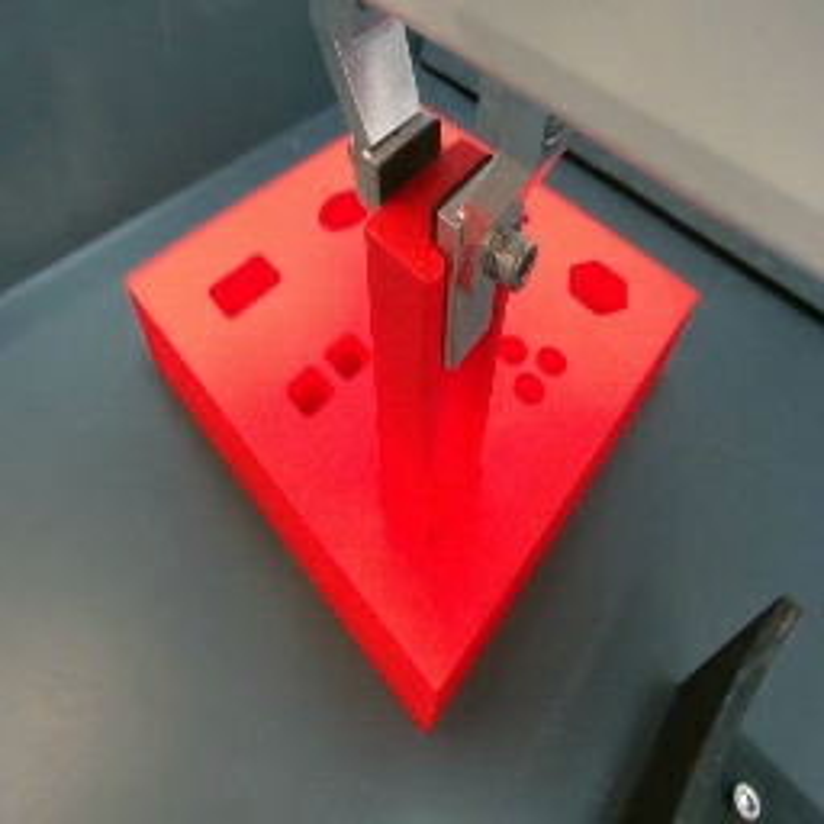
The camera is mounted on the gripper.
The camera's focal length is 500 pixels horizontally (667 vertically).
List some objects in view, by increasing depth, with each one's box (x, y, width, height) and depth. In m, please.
- black metal bracket: [621, 595, 203, 229]; 0.161 m
- red block with holes: [129, 142, 566, 585]; 0.255 m

